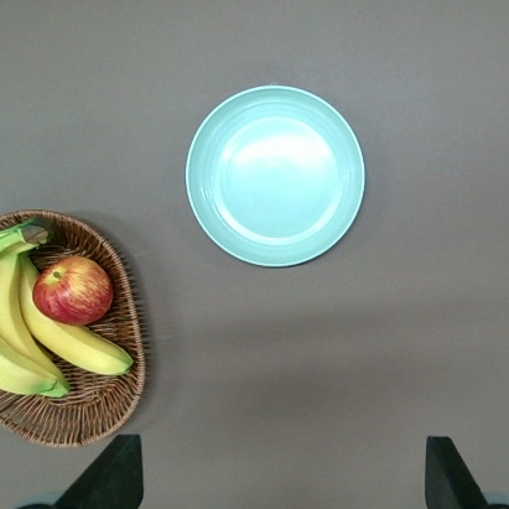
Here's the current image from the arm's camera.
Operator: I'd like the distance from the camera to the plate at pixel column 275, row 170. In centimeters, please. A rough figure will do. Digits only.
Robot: 55
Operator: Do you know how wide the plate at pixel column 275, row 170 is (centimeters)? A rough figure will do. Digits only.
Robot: 20
